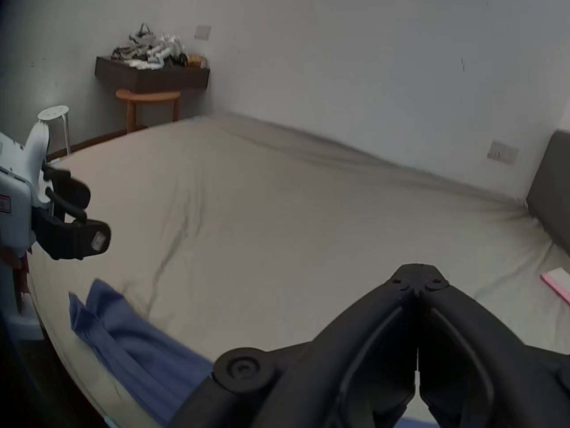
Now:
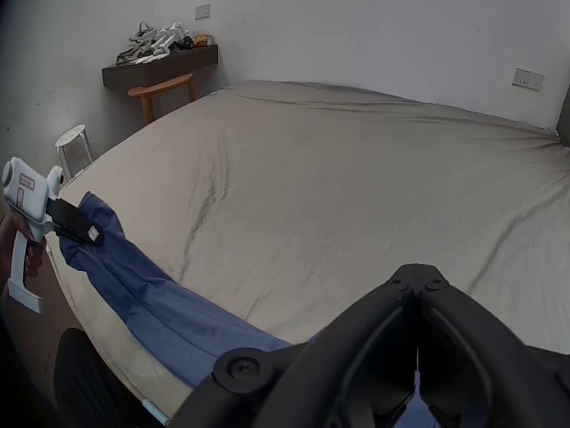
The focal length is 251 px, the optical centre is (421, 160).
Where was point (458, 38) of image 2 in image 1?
[440, 107]
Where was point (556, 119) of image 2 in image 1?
[527, 191]
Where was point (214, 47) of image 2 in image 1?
[206, 71]
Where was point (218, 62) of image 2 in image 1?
[207, 88]
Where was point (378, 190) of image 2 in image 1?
[349, 252]
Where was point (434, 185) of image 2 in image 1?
[404, 252]
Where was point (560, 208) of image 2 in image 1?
[525, 279]
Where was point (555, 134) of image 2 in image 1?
[524, 205]
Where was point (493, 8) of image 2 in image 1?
[477, 80]
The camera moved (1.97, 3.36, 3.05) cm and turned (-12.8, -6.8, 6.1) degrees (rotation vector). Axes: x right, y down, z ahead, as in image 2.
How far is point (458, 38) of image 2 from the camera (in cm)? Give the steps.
Match in image 1: (440, 107)
Lens distortion: too large to triangulate
Depth by eye ≈ 121.1 cm
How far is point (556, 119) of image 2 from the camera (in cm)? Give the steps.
Match in image 1: (527, 191)
Lens distortion: too large to triangulate
Depth by eye ≈ 137.6 cm
